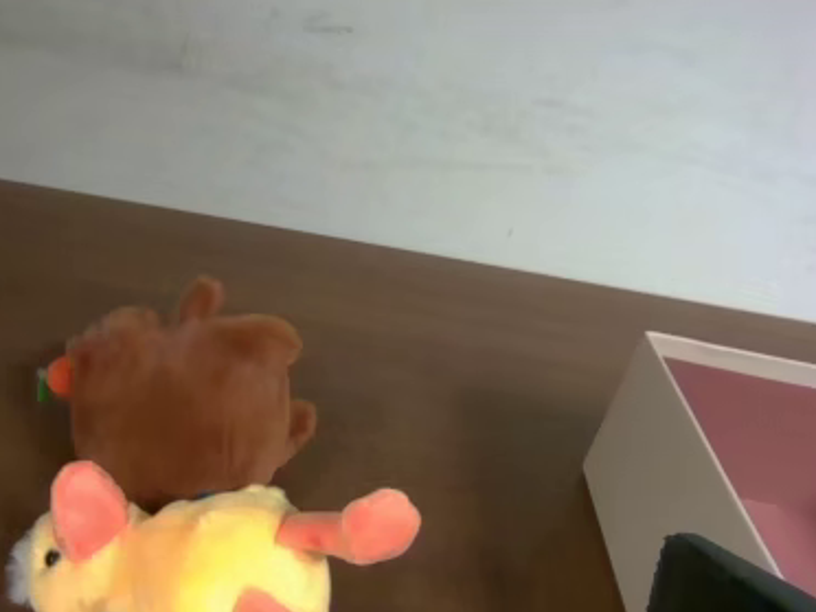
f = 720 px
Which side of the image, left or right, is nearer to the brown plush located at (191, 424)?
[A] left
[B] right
A
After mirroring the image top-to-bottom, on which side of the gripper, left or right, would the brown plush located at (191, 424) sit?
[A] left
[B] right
A
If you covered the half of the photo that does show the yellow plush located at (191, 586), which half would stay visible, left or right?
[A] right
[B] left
A
